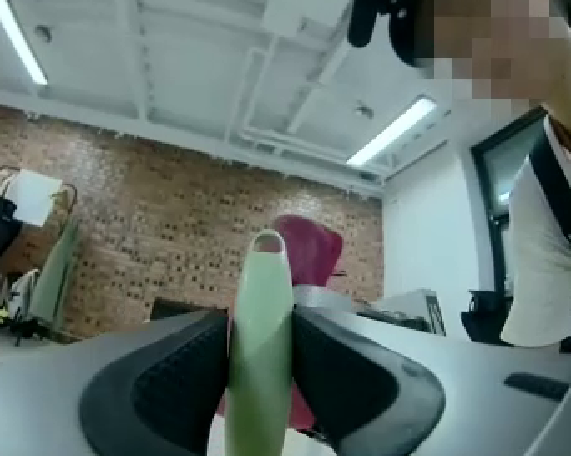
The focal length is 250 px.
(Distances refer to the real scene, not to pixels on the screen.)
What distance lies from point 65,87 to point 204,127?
6.701 feet

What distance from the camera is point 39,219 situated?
5.651ft

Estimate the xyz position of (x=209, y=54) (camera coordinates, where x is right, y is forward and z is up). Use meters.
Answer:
(-0.702, 1.974, 1.649)

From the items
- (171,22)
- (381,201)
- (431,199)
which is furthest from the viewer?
(381,201)

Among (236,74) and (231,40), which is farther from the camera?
(236,74)

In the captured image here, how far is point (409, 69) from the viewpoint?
1.98 metres

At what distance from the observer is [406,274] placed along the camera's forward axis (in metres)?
3.03

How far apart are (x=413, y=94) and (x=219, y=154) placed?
90.74 inches

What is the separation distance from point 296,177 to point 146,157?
6.304ft

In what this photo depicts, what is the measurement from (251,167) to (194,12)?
6.179ft

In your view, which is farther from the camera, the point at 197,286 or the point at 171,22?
the point at 197,286

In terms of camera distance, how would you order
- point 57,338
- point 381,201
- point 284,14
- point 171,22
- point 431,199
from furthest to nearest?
point 381,201, point 431,199, point 57,338, point 171,22, point 284,14

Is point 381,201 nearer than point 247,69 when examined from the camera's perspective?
No

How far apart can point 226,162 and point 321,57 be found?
1.66 m

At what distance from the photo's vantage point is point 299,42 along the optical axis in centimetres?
182.1

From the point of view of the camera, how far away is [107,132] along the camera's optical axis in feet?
8.22

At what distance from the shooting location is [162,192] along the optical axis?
2619mm

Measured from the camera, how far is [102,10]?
139.1 cm

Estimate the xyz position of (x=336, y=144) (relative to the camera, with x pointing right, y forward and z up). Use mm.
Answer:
(695, 3219, 1091)

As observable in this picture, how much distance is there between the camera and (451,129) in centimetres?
245.1

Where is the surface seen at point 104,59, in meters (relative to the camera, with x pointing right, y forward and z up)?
(-1.940, 1.913, 1.773)

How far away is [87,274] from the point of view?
2.16 meters

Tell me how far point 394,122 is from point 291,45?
3.828 ft
